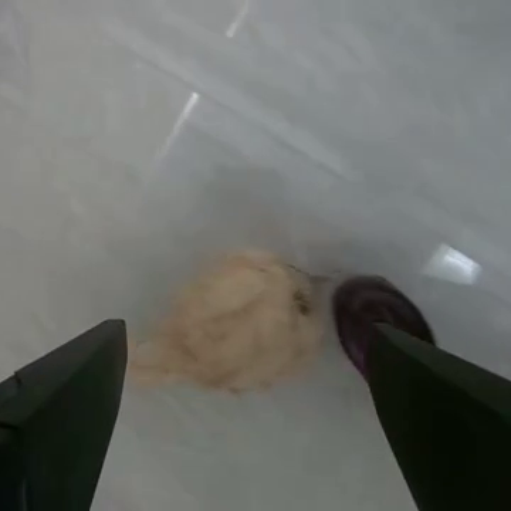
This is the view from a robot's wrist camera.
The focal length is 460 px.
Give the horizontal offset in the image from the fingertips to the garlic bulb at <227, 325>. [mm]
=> 5 mm left
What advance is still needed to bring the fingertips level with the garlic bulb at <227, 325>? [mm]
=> 8 mm
